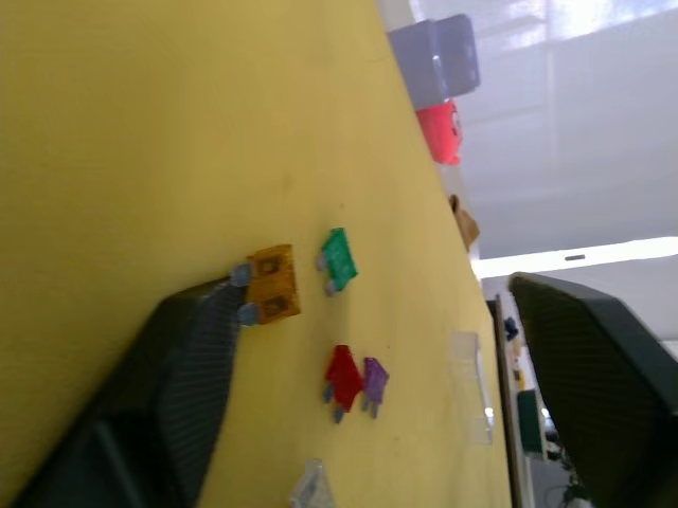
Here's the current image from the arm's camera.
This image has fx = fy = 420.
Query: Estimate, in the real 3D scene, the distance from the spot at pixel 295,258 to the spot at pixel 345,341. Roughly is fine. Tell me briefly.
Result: It's about 4 cm.
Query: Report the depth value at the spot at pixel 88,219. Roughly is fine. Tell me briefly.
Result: It's roughly 7 cm from the lens.
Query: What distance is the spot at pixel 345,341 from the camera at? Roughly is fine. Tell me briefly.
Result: I'd estimate 16 cm.
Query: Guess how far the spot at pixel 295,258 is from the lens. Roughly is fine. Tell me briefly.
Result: 13 cm, roughly.
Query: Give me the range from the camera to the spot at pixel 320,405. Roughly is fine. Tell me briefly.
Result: Maybe 13 cm.
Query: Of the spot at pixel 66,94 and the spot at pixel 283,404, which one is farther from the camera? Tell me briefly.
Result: The farther one is the spot at pixel 283,404.
